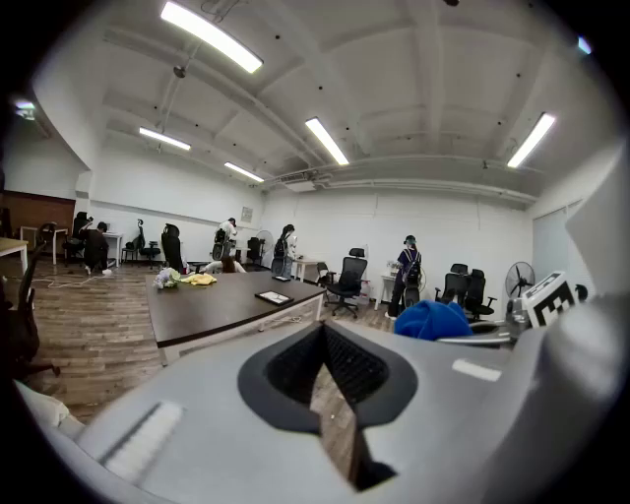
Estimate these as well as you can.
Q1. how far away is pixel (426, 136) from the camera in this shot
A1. I'd say 221.5 centimeters.

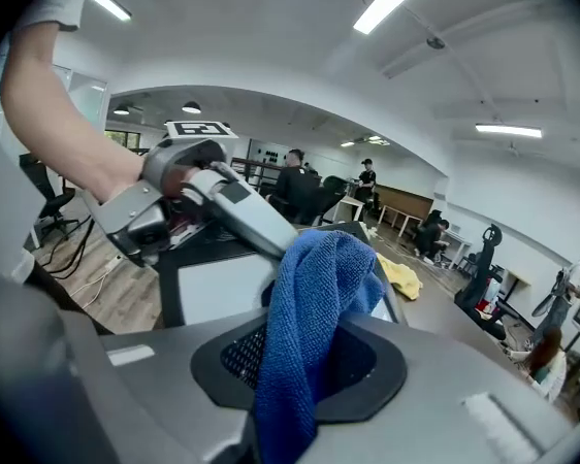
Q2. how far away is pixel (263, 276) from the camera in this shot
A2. I'd say 11.2 centimeters.

